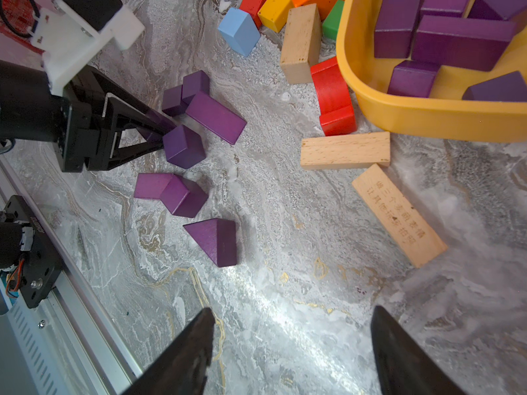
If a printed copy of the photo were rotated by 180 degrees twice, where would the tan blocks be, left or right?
right
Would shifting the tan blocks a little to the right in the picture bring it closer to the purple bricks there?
no
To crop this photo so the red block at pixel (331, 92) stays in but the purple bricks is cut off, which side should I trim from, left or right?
left
